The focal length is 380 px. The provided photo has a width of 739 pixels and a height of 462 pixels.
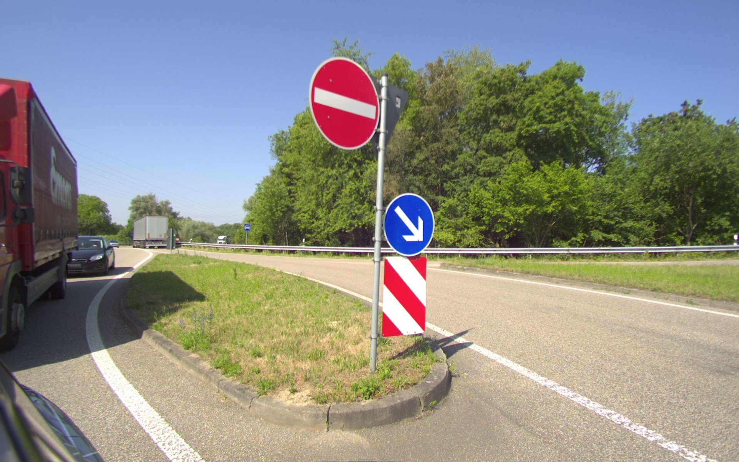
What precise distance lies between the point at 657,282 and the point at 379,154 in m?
26.1

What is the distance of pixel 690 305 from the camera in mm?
7512

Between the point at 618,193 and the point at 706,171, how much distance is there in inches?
215

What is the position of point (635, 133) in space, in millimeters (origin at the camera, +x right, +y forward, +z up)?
(25965, 36720, 8919)

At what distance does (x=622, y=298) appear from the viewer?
8246 millimetres

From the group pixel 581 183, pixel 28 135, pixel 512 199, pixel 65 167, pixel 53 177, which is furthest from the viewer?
pixel 512 199

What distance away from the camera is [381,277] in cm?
1291

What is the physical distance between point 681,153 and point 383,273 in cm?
2420

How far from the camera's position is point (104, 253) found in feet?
47.9

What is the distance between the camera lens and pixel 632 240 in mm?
25834

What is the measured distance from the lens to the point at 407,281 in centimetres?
1162

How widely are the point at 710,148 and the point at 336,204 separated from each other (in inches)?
1023

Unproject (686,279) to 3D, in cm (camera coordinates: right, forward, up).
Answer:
(873, 1040, -131)

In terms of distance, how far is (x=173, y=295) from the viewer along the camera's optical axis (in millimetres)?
7680

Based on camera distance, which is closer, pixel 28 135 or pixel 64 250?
pixel 28 135

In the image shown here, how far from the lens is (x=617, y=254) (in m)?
23.9

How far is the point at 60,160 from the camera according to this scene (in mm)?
8450

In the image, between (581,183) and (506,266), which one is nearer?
(506,266)

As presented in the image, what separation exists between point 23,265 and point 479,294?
27.3 feet

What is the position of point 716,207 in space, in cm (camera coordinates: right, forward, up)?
(2447, 2668, 151)

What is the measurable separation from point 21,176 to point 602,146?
4527 centimetres

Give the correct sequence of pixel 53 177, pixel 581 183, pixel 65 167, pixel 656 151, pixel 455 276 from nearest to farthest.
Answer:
1. pixel 53 177
2. pixel 65 167
3. pixel 455 276
4. pixel 581 183
5. pixel 656 151

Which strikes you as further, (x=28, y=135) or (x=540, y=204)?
(x=540, y=204)
